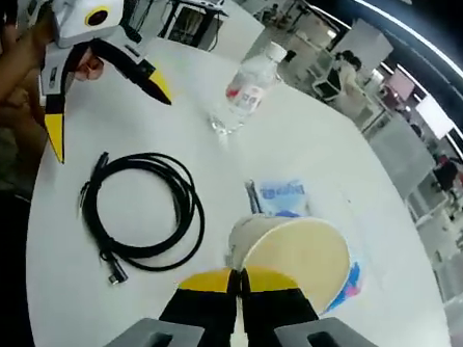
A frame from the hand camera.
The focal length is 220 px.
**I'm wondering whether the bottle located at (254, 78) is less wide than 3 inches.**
Yes

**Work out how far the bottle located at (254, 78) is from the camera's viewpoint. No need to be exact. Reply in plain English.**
The camera depth at the bottle located at (254, 78) is 12 inches.

